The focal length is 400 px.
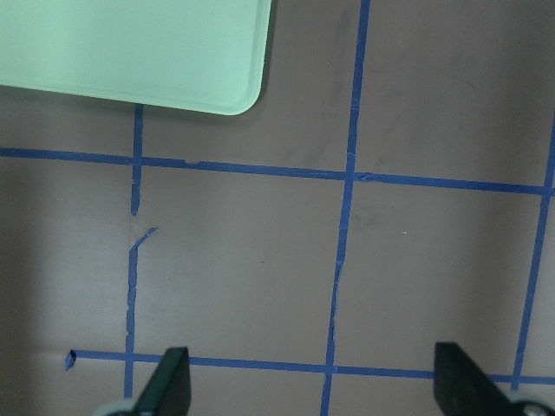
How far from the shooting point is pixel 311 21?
0.449 meters

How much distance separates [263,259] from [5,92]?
0.348m

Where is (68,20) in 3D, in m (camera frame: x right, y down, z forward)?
(-0.230, -0.208, 0.440)

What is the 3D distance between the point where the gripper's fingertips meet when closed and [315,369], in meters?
0.368

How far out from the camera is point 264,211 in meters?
0.474

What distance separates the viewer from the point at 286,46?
452 millimetres

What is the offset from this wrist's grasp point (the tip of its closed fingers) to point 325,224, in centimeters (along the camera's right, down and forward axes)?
(4.3, -4.0, 31.7)

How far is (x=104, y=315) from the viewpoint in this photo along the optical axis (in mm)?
483

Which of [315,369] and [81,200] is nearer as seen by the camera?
[81,200]

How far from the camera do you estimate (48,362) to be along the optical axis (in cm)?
48.9

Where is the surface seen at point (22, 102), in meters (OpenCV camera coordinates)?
(-0.288, -0.121, 0.452)

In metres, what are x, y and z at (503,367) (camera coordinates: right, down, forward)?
(0.283, 0.200, 0.504)

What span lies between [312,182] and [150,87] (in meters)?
0.212

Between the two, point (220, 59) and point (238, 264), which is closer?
point (220, 59)

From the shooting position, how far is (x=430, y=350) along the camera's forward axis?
499 mm

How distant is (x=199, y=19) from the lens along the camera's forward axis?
44.3cm

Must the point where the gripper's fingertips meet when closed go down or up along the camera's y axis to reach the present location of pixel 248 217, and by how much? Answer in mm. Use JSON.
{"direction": "up", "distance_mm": 48}

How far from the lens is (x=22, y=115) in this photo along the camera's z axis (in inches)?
17.86

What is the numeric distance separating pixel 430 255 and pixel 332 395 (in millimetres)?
213

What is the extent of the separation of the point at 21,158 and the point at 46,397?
0.293 m

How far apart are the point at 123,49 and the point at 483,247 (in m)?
0.476

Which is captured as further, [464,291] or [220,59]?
[464,291]

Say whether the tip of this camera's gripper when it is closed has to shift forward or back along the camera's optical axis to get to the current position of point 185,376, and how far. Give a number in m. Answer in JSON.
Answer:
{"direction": "back", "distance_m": 0.020}

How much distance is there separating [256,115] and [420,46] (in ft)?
0.661

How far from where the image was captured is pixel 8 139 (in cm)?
45.6
